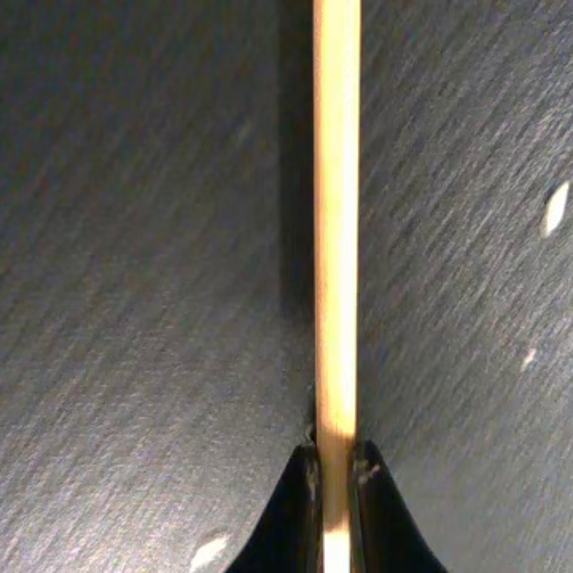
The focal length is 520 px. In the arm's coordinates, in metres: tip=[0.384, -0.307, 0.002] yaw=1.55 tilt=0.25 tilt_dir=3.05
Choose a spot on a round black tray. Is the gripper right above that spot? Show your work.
Round black tray: at (70, 239)
Where the gripper would land: (336, 460)
Error right in the image ≈ -0.045 m
Error up in the image ≈ 0.042 m
Image right, in the arm's axes = (cos(yaw), sin(yaw)) = (cos(1.55), sin(1.55)) = (0.021, 1.000)
Image up, in the arm's axes = (-sin(yaw), cos(yaw)) = (-1.000, 0.021)
Move = error right * image right + error up * image up = -0.045 * (0.021, 1.000) + 0.042 * (-1.000, 0.021) = (-0.043, -0.044) m
Target = tip + move = (0.384, -0.307) + (-0.043, -0.044) = (0.341, -0.351) m
Length of the move = sqrt((-0.043)^2 + (-0.044)^2) = 0.062 m
Lined up (within 0.02 m)? 0.062 >= 0.02, so no
